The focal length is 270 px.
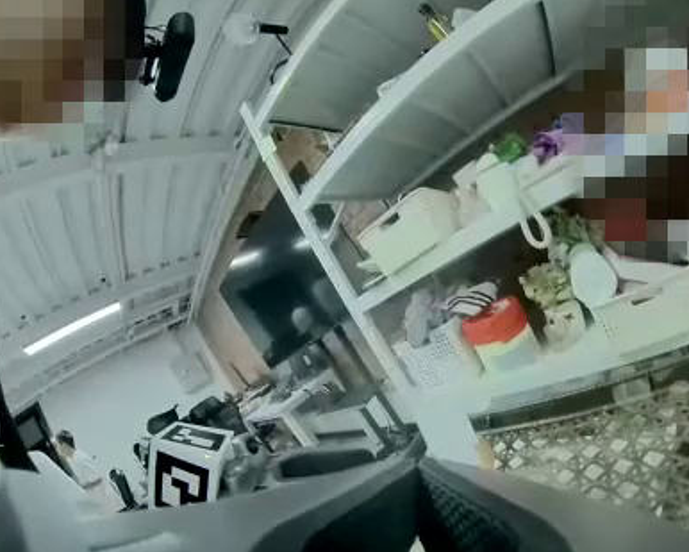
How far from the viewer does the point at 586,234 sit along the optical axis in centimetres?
53.9

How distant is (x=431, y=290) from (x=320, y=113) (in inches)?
35.67

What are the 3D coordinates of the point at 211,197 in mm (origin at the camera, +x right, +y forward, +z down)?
(-1417, 2888, -843)

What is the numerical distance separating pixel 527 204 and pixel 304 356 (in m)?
2.131

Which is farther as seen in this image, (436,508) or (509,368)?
(509,368)

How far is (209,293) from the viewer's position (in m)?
3.777

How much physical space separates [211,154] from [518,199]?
2248mm

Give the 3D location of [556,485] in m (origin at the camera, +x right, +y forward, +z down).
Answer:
(0.263, 0.211, 0.269)

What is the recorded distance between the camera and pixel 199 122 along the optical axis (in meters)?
1.951

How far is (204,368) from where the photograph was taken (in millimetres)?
4563

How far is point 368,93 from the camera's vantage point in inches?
45.87

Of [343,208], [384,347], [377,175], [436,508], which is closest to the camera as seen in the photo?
[436,508]

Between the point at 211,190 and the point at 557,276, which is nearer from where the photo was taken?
the point at 557,276

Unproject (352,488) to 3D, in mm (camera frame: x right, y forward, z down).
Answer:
(-1, 75, 71)

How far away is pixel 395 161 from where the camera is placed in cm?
99.2

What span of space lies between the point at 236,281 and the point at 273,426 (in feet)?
6.520

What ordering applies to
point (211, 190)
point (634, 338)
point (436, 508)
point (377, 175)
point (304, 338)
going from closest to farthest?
point (436, 508) → point (634, 338) → point (377, 175) → point (304, 338) → point (211, 190)

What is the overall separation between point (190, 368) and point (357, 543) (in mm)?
5358

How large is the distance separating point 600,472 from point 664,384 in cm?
18.3

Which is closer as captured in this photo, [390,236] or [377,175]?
[390,236]

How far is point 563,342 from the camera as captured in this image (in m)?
0.545

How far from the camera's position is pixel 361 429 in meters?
2.174

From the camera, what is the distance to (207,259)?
10.546 feet
